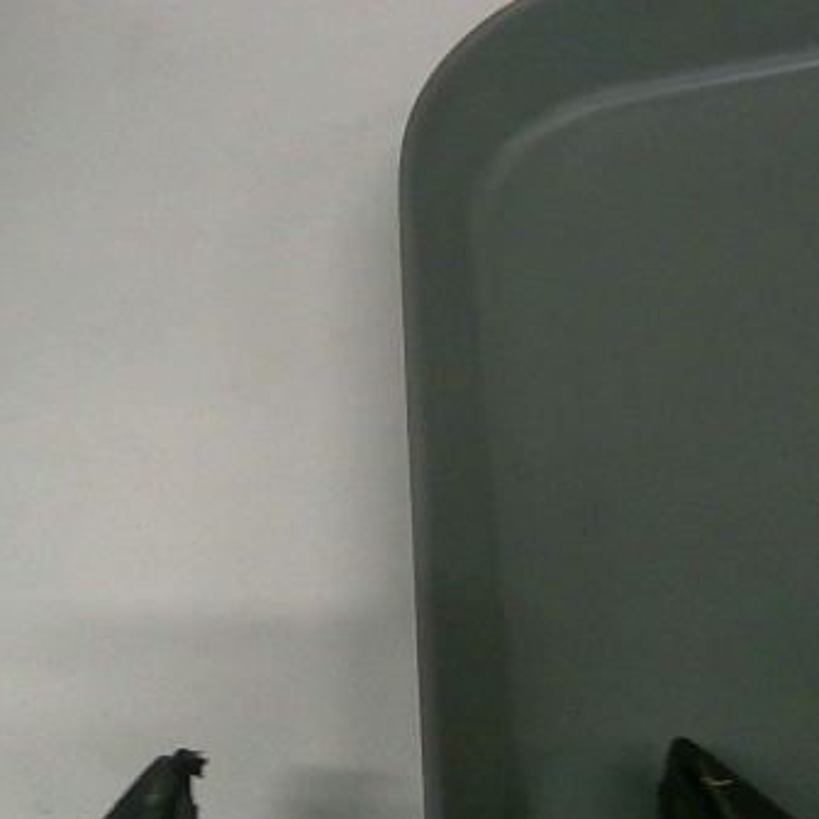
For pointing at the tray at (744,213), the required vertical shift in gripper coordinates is up.
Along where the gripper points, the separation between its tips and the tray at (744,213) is 7.3 cm.
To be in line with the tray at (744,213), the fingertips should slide 5.1 cm to the right.
